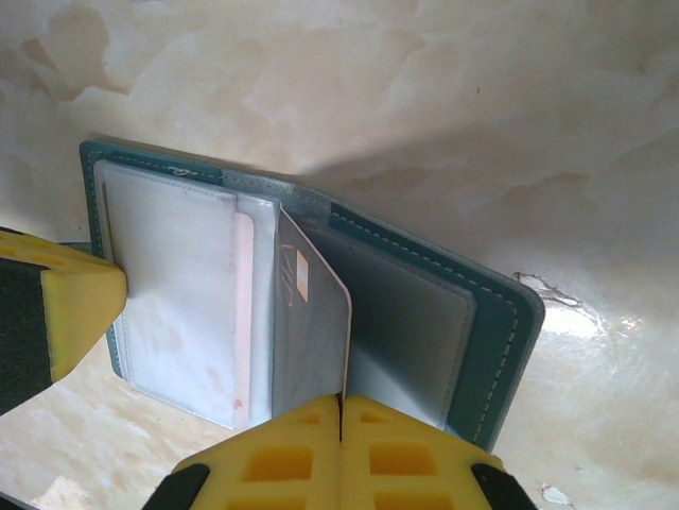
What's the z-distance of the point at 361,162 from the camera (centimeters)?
11.4 cm

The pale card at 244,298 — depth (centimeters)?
13.9 cm

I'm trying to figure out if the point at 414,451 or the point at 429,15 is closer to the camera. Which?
the point at 414,451

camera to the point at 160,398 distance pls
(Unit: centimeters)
17.9 cm

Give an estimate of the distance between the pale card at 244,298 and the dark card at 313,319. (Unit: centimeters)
3.9 cm

